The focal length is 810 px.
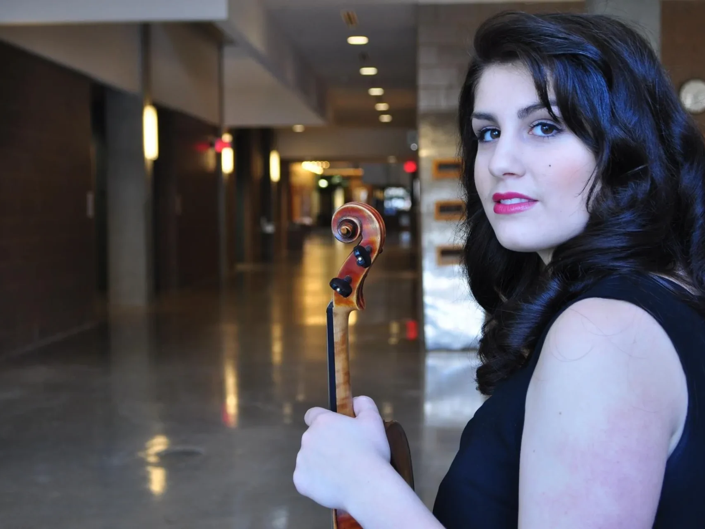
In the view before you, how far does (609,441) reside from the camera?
2.30ft

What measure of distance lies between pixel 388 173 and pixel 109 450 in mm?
27470

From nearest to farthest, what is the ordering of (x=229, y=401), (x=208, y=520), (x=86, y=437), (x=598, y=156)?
(x=598, y=156)
(x=208, y=520)
(x=86, y=437)
(x=229, y=401)

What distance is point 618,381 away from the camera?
703mm

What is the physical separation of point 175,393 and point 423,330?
244 centimetres

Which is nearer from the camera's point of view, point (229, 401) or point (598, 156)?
point (598, 156)

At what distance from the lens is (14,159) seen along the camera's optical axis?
6494 mm

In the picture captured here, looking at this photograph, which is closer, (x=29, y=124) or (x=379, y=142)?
(x=29, y=124)

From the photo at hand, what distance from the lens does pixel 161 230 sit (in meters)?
11.3

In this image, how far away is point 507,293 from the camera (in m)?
1.25

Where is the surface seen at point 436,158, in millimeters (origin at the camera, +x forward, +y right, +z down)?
(6662, 694, -878)

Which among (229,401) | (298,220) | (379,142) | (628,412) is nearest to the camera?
(628,412)

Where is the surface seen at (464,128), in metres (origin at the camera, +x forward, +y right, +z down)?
(1.21, 0.17, -0.20)

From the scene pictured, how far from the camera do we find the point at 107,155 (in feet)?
31.4

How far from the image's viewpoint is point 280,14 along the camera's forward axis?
7808mm

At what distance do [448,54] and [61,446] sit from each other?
14.2ft

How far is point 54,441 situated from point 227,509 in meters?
1.36

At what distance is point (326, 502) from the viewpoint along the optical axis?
2.88 ft

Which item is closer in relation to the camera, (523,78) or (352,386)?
(523,78)

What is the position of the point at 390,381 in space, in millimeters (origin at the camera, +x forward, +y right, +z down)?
(5423, 252, 783)

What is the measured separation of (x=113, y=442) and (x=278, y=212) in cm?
1647

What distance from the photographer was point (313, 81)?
39.1 feet

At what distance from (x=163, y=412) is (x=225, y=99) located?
9310mm
